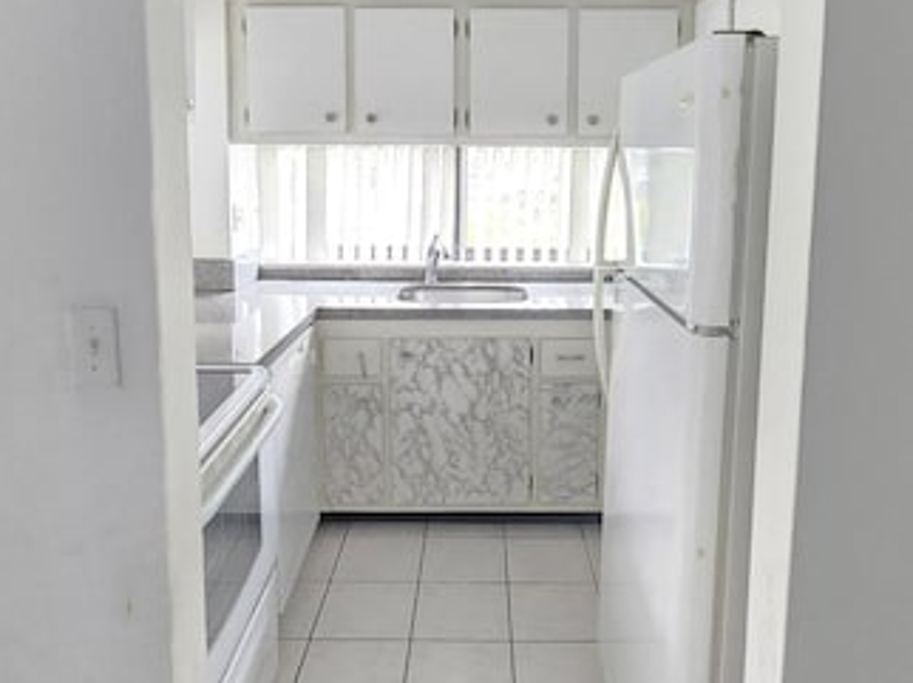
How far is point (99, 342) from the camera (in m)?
1.084
